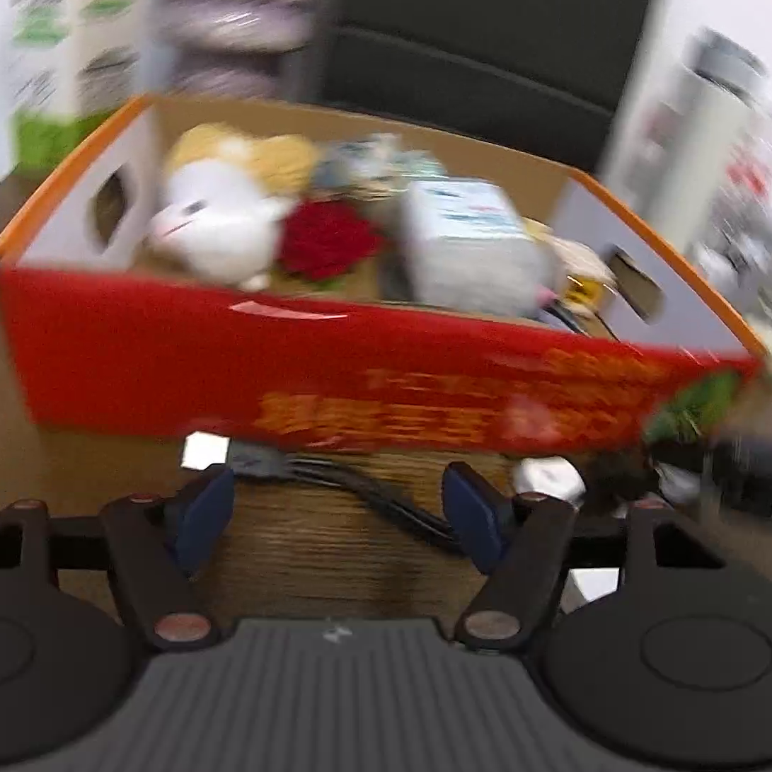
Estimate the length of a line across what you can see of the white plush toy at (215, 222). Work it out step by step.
Actual size: about 5.7 cm
Edge pixels: (165, 207), (278, 241)
Apparent size = sqrt((278 - 165)^2 + (241 - 207)^2) = 118 px
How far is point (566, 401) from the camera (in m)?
0.185
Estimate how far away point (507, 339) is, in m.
0.160
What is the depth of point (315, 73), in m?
0.370
